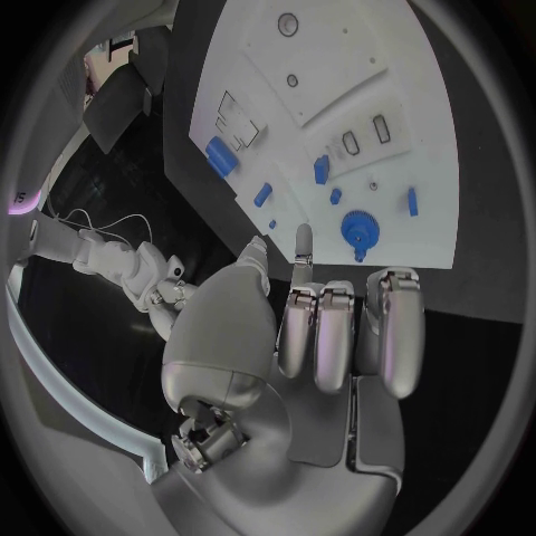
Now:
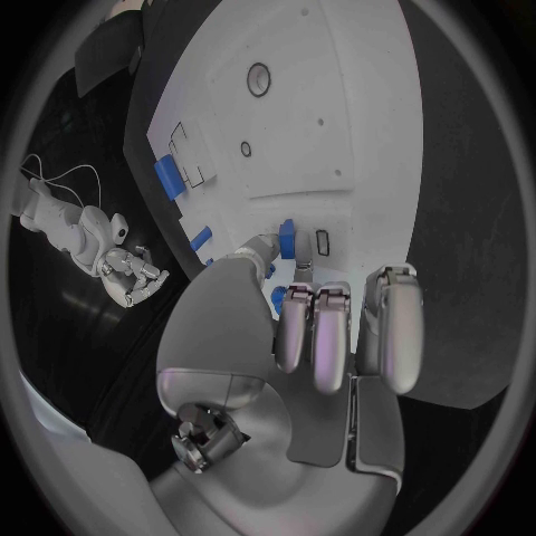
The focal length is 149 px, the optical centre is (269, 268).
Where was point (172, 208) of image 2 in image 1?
[225, 195]
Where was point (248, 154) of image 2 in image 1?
[295, 84]
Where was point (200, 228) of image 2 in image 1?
[259, 188]
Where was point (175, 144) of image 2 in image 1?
[223, 117]
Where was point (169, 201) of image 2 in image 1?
[222, 187]
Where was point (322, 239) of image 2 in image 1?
[380, 126]
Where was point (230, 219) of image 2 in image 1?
[289, 162]
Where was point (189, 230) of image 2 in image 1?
[247, 202]
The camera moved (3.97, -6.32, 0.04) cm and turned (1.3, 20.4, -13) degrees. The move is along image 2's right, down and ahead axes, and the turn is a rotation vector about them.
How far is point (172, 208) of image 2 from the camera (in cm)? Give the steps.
In image 1: (225, 195)
Lens distortion: too large to triangulate
Depth by eye ≈ 31.0 cm
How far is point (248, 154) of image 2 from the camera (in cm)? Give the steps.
In image 1: (295, 84)
Lens distortion: too large to triangulate
Depth by eye ≈ 12.1 cm
